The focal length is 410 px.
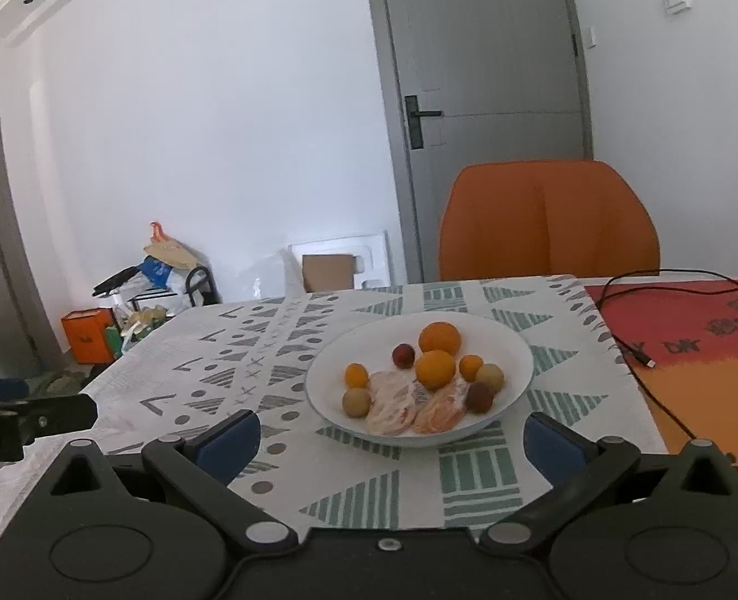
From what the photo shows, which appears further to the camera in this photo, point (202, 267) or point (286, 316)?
point (202, 267)

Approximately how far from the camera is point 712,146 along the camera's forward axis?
69.7cm

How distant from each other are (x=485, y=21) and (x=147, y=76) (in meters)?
1.686

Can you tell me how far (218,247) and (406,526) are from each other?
1.993 metres

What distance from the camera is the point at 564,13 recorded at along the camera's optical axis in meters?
1.333

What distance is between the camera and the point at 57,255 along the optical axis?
87.59 inches

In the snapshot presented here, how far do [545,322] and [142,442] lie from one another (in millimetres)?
480

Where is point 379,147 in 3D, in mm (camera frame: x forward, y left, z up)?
(1718, -41, 663)

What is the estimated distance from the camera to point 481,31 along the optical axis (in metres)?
1.442

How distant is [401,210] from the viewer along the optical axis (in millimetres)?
1804

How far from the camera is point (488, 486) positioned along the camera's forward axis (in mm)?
266

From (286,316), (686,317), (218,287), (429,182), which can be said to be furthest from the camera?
(218,287)

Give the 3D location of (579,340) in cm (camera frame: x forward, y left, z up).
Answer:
(41.1, -23.0, -4.3)

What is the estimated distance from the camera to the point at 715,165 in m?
0.709

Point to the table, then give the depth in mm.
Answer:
(278, 348), 509 mm

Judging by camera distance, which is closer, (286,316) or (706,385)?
(706,385)

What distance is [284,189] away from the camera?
1859 millimetres

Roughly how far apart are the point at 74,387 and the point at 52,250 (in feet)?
3.123
